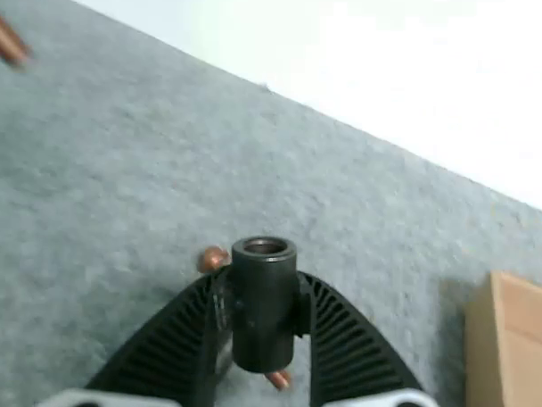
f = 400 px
shallower of the black sleeve seen at (263, 295) and pixel (171, 52): The black sleeve seen at (263, 295)
pixel (415, 156) z distance from camera: 437mm
deeper object, pixel (196, 188) vs pixel (474, 369): Pixel (196, 188)
true distance pixel (415, 156) to the black sleeve seen at (263, 295): 371mm
